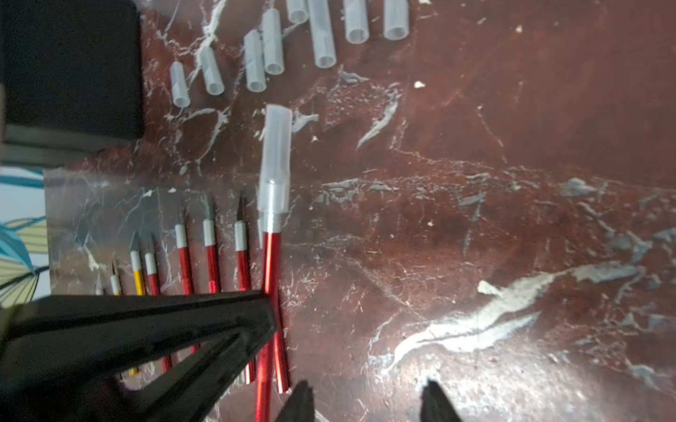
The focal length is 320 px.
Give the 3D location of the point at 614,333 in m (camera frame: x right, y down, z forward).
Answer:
(0.107, 0.044, 0.113)

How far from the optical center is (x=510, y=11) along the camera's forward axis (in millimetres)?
136

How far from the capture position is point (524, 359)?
0.133m

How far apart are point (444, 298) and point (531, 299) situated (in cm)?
3.9

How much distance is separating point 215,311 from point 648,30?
0.623ft

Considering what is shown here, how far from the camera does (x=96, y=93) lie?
330mm

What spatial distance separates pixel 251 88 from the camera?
23.6 cm

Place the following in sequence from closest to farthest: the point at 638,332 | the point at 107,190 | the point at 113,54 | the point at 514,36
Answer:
1. the point at 638,332
2. the point at 514,36
3. the point at 113,54
4. the point at 107,190

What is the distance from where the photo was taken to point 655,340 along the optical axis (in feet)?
0.347

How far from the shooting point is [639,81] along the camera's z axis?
0.357ft

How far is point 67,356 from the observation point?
0.096 metres

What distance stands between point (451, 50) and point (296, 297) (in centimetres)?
16.9

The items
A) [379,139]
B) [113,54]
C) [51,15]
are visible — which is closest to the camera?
[379,139]

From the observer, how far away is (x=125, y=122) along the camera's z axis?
0.350m

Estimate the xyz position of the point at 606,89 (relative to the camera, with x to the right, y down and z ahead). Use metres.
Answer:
(0.104, -0.044, 0.115)

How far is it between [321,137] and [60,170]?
572 millimetres

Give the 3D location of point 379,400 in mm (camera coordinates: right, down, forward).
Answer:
(25, 102, 180)

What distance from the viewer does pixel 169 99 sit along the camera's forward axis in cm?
32.9

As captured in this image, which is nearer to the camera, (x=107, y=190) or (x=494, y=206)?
(x=494, y=206)

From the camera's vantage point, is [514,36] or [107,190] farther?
[107,190]

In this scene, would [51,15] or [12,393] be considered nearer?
[12,393]

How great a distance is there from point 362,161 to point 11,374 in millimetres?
154

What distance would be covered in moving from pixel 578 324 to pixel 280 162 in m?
0.137
